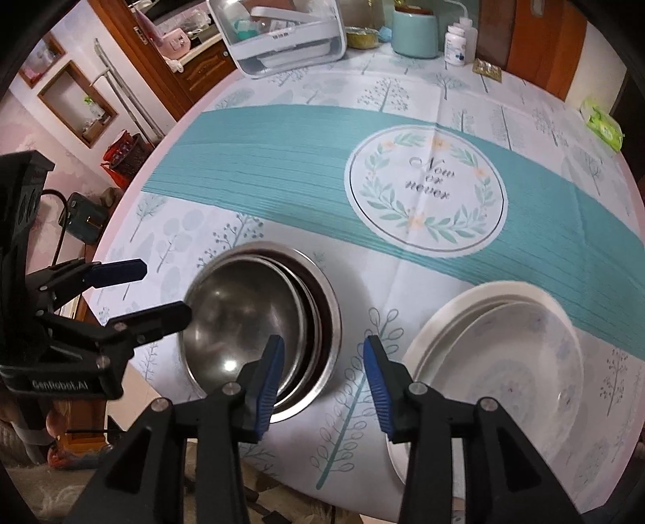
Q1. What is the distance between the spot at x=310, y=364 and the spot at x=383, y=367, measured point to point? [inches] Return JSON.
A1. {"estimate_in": 2.9}

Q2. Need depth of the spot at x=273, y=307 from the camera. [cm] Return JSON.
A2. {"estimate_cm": 16.7}

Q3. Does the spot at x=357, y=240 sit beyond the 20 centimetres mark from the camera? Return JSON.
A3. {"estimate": true}

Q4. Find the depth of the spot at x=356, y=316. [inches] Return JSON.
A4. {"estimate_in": 8.8}

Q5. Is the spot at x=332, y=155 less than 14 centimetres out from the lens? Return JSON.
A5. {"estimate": false}

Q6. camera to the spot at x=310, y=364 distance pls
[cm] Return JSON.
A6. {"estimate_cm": 15.9}

